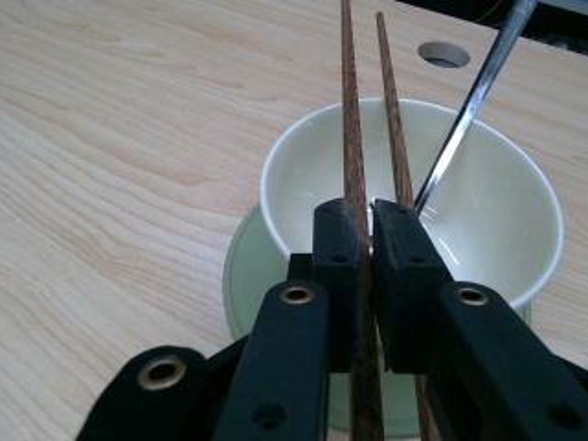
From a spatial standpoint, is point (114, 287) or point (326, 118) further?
point (114, 287)

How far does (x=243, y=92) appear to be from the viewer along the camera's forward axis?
0.32 m

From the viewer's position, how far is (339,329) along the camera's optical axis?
80 millimetres

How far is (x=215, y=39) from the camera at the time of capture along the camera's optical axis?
1.230ft

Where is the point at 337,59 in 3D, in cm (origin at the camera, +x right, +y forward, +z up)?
(3.9, 35.6, 14.4)

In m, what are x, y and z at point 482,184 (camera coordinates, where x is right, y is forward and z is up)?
(0.093, 0.189, 0.018)

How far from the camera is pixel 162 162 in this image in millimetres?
269

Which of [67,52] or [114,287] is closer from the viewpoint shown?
[114,287]

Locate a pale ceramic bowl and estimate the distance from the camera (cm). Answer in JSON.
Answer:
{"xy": [508, 228], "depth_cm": 17.5}

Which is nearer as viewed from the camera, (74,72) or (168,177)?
(168,177)

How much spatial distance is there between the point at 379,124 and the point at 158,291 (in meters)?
0.14

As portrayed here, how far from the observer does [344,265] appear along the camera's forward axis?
0.08 meters

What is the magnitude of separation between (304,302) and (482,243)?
152mm

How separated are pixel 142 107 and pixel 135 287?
15.7 centimetres

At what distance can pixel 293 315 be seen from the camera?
0.219ft

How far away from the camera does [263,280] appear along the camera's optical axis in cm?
20.6

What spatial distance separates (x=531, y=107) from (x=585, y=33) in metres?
1.80

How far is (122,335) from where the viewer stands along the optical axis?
19.4 centimetres
